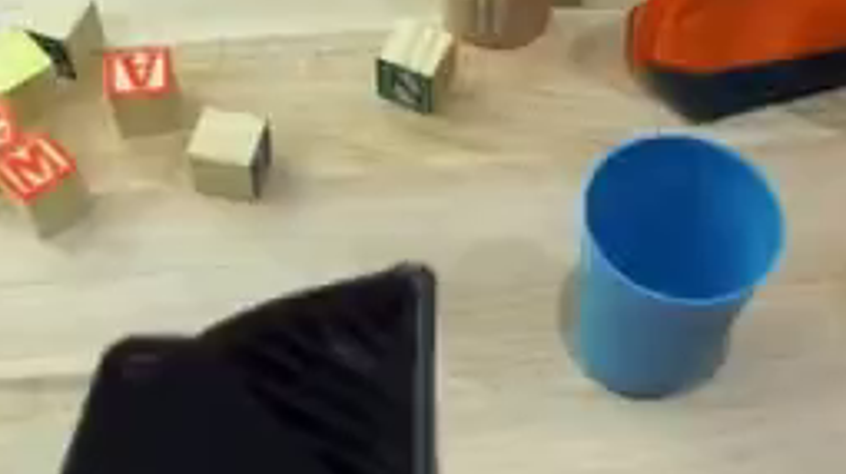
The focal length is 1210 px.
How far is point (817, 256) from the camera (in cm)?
56.4
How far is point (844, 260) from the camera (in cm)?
56.3
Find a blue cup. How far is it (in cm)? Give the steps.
Position in the image: (681, 207)
Edge pixels: (672, 392), (687, 137)
Span in pixels = sqrt((687 - 672)^2 + (392 - 137)^2) = 255 px
Real span ≈ 10.7 cm
Depth = focal length * real span / span in pixels = 1210 * 10.7 / 255 = 50.8 cm
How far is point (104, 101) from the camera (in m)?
0.603
